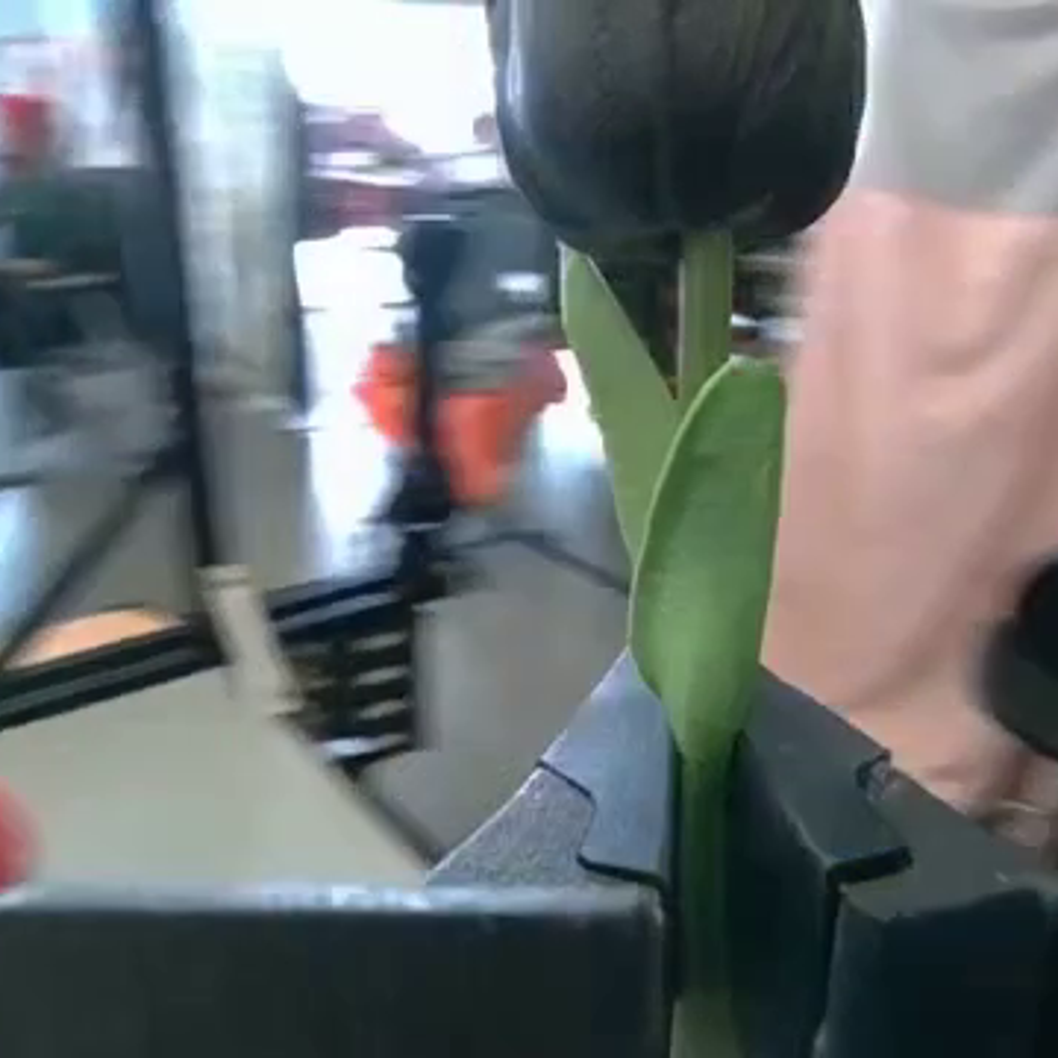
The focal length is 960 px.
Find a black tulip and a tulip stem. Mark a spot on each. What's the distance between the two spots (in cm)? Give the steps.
Black tulip: at (680, 101), depth ≈ 9.0 cm
Tulip stem: at (703, 342), depth ≈ 9.8 cm
Offset across the image ≈ 2.2 cm
Depth offset = 9.8 − 9.0 = 0.8 cm
Straight-line distance = √(offset across the image² + depth offset²) = √(2.2² + 0.8²) = 2.3 cm
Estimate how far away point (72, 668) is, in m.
0.868
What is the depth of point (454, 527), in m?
1.096
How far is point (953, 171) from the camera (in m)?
1.935
